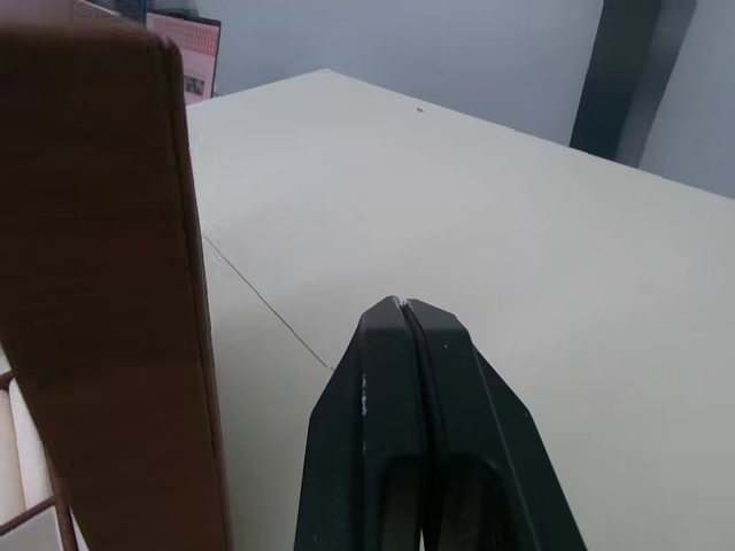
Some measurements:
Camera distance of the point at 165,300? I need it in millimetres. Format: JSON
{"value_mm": 76}
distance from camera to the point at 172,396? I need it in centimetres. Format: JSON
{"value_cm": 8.5}
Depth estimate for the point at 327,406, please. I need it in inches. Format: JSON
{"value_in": 2.6}
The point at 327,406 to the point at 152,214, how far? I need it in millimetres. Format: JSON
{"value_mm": 40}
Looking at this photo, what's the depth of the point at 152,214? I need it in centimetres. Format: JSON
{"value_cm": 6.8}
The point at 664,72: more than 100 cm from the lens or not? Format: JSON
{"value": false}
